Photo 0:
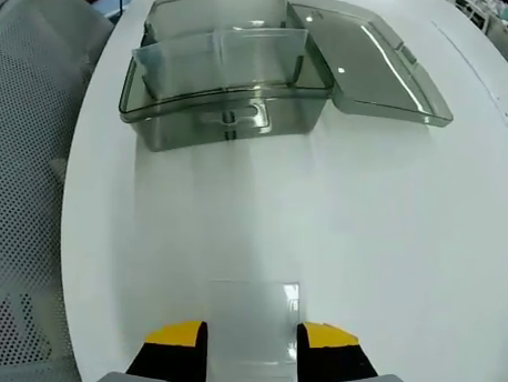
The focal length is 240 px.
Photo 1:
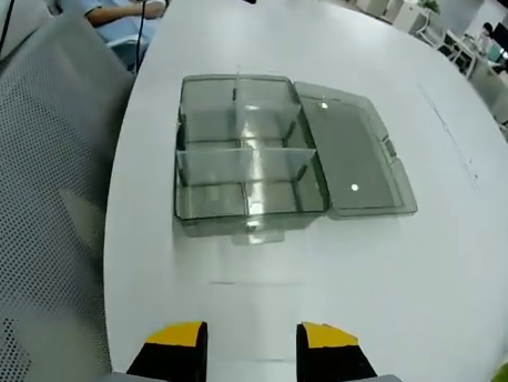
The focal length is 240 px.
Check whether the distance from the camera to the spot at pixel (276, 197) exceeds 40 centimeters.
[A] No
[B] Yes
[A]
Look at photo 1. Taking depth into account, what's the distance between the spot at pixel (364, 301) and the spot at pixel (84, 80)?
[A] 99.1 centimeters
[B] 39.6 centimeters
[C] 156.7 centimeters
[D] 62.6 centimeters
[B]
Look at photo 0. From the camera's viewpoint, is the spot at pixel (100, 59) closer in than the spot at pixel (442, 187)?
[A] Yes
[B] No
[B]
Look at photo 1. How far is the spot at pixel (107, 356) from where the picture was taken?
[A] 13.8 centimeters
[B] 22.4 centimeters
[A]
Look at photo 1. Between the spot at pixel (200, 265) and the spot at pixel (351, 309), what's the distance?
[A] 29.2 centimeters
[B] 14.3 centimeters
[B]
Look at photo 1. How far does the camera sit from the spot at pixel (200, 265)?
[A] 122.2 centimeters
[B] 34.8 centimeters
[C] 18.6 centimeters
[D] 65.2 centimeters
[C]
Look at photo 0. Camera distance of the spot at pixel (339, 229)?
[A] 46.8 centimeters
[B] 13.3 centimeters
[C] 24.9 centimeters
[B]
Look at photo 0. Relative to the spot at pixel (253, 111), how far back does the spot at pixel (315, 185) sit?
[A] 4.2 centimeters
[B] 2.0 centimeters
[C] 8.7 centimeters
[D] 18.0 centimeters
[B]
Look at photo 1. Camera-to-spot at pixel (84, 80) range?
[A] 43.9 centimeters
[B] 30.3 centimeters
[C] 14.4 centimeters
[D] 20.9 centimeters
[D]
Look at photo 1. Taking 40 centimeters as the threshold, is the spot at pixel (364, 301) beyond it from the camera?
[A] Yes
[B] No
[B]
